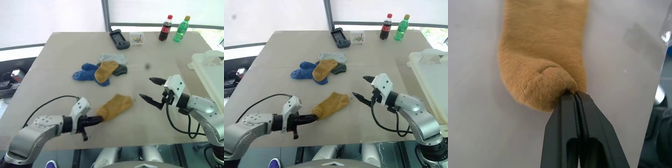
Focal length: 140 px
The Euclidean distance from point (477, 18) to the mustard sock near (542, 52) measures 62 mm.
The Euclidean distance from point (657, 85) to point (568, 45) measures 131 mm.
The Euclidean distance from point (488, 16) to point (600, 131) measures 127 mm.
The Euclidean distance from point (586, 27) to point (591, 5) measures 40 mm.
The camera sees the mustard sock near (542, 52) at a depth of 117 mm.
